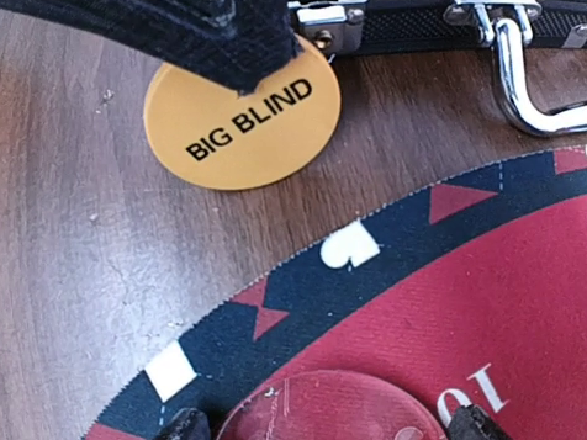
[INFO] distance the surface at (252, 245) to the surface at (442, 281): 5.3 centimetres
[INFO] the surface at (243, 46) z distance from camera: 7.6 centimetres
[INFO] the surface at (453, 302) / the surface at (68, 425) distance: 11.5 centimetres
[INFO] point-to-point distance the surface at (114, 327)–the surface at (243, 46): 8.3 centimetres
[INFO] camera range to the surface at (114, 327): 11.0 centimetres
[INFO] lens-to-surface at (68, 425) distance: 10.1 centimetres
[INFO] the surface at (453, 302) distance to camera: 10.5 centimetres
